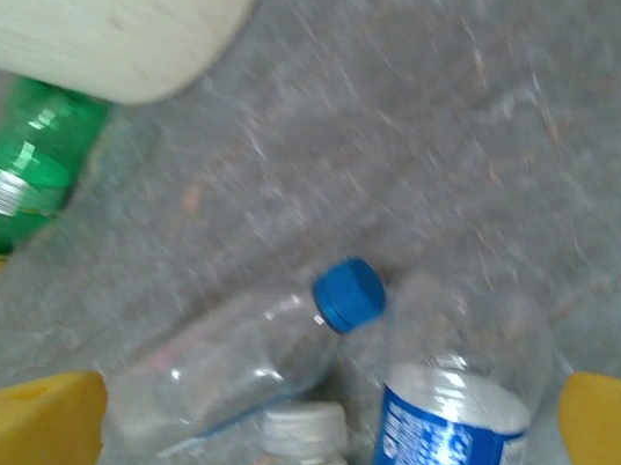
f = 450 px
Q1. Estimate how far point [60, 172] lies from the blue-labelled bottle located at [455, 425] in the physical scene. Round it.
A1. Approx. 33 cm

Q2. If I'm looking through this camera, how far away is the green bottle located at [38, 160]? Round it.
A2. Approx. 33 cm

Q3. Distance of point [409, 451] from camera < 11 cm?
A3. No

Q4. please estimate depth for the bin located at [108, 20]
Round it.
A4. Approx. 24 cm

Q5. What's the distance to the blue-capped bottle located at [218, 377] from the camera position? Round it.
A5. Approx. 22 cm

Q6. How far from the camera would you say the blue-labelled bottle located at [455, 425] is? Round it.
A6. Approx. 16 cm

